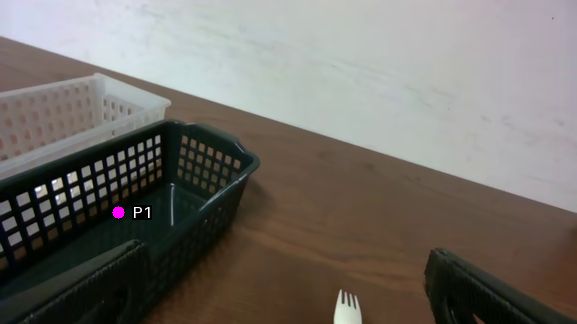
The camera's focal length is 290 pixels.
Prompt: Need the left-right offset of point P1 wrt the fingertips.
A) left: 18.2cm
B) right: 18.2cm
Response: A)

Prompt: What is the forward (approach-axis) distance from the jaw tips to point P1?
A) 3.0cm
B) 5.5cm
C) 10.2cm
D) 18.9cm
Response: D)

